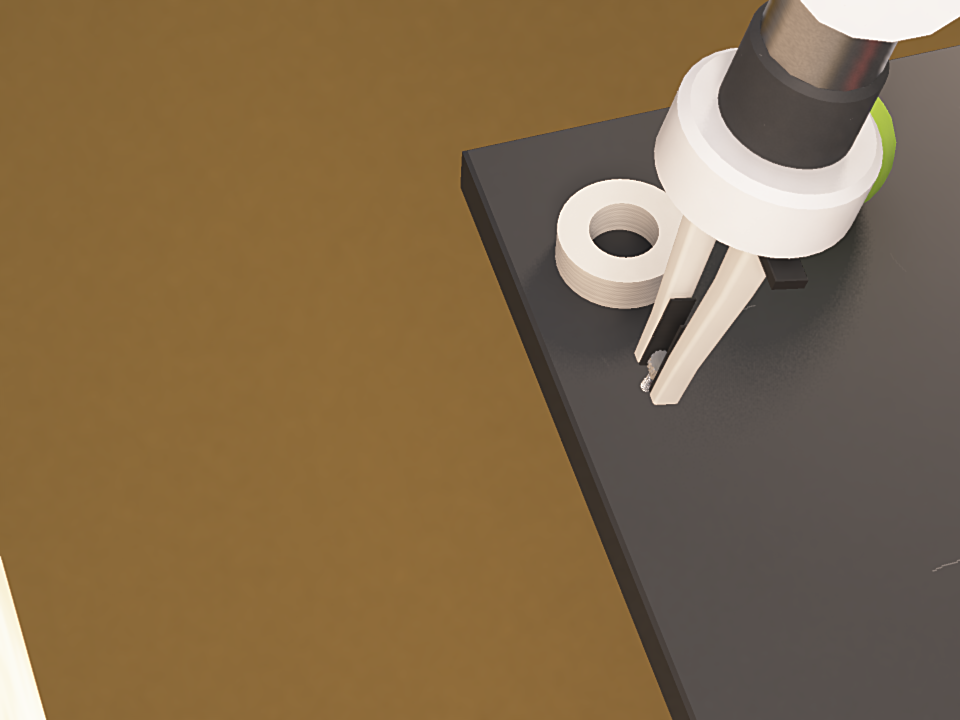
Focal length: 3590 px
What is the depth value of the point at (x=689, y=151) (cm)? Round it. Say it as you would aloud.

One hundred thirty-six centimetres

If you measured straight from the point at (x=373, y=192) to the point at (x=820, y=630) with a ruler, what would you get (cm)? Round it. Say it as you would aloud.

One hundred twenty-six centimetres

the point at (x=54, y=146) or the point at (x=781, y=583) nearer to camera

The point at (x=781, y=583)

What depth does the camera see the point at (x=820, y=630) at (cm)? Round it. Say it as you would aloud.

One hundred fifty-two centimetres

